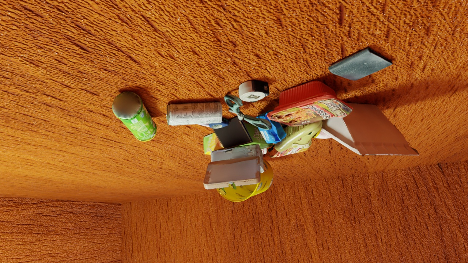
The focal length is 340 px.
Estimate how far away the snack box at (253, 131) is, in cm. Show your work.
Edge pixels: (203, 145), (272, 144)
Actual span parallel to the image plane ≈ 25.0 cm
Apparent span = √((272 − 203)² + (145 − 144)²) = 69 px
Depth = focal length × actual span / apparent span = 340 × 25.0 / 69 = 123.2 cm
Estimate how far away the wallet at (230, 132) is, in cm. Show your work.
Edge pixels: (219, 141), (245, 128)
Actual span parallel to the image plane ≈ 9.5 cm
Apparent span = √((245 − 219)² + (141 − 128)²) = 29 px
Depth = focal length × actual span / apparent span = 340 × 9.5 / 29 = 111.4 cm
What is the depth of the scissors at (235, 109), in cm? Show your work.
Edge pixels: (225, 95), (269, 129)
Actual span parallel to the image plane ≈ 15.2 cm
Apparent span = √((269 − 225)² + (129 − 95)²) = 56 px
Depth = focal length × actual span / apparent span = 340 × 15.2 / 56 = 92.3 cm
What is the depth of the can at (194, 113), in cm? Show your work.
Edge pixels: (166, 114), (222, 112)
Actual span parallel to the image plane ≈ 15.0 cm
Apparent span = √((222 − 166)² + (114 − 112)²) = 56 px
Depth = focal length × actual span / apparent span = 340 × 15.0 / 56 = 91.1 cm
